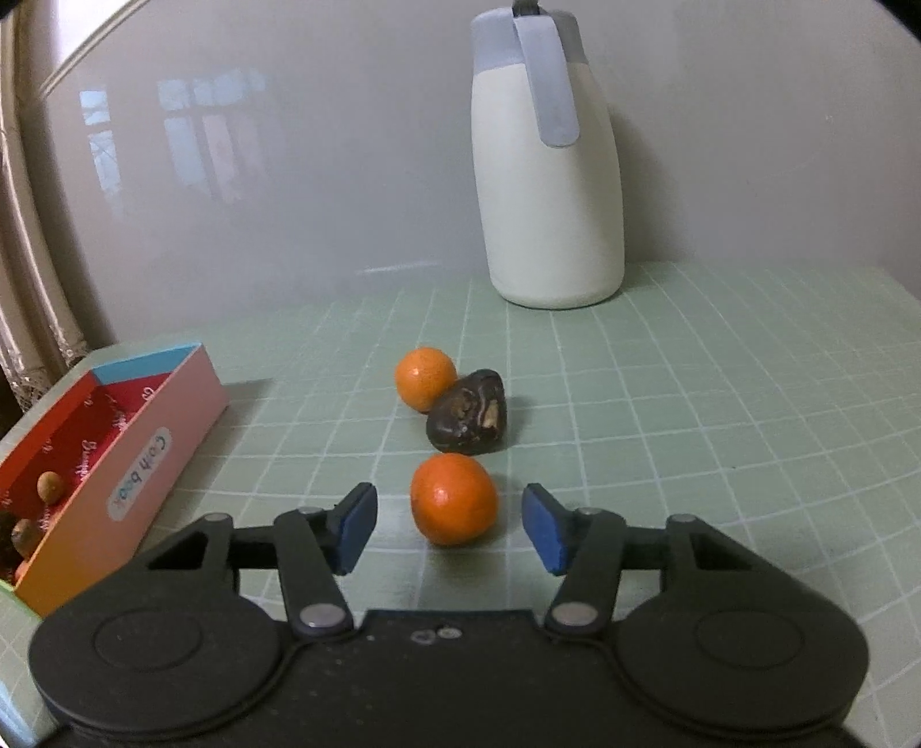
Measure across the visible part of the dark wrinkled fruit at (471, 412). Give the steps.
True size ≈ 4.3 cm
Edges: (427, 412), (507, 412)
Size in the image = 507 - 427 = 80 px
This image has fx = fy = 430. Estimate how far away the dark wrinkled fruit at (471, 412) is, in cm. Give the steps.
Distance = focal length × true size / size in the image = 430 × 4.3 / 80 = 23.1 cm
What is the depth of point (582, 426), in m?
0.23
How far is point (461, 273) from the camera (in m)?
0.48
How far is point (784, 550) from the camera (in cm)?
13.6
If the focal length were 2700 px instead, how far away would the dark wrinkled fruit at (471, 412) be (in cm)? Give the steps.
Distance = focal length × true size / size in the image = 2700 × 4.3 / 80 = 145.1 cm
